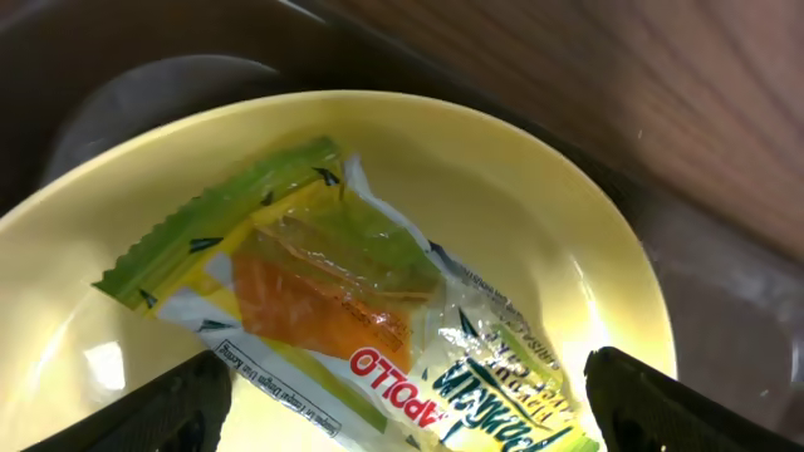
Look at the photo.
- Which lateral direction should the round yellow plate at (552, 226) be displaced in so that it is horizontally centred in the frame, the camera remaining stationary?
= left
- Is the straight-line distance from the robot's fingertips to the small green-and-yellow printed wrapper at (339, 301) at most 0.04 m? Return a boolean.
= True
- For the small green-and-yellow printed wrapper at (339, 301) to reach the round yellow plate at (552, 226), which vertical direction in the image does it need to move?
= up
